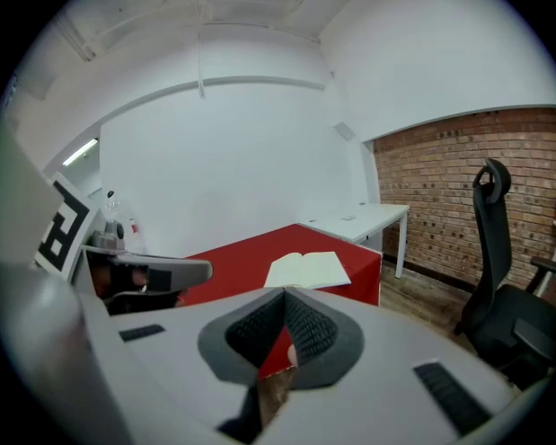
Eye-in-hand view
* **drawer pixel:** not in frame
* **the point at (253, 193) distance to camera:** 41.7 inches
* **the point at (312, 242) distance from the notebook at (308, 270):** 11.1 inches
